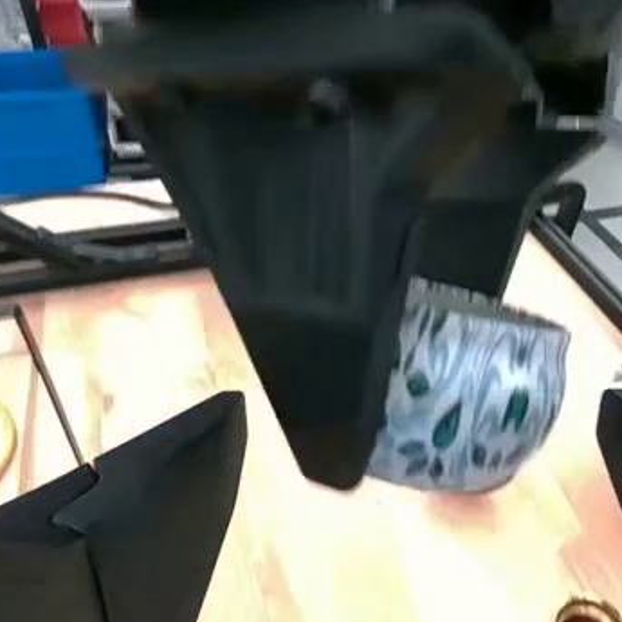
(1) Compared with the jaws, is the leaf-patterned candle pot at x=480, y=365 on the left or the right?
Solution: Right
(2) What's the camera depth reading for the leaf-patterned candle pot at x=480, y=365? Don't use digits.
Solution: Eleven centimetres
